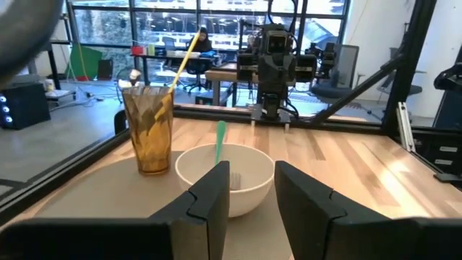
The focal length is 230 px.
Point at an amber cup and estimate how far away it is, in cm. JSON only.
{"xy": [148, 100], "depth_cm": 39.0}
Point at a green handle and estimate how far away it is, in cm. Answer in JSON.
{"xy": [219, 136], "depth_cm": 43.7}
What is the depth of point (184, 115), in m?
0.794
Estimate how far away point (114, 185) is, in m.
0.413
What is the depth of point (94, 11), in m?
4.337
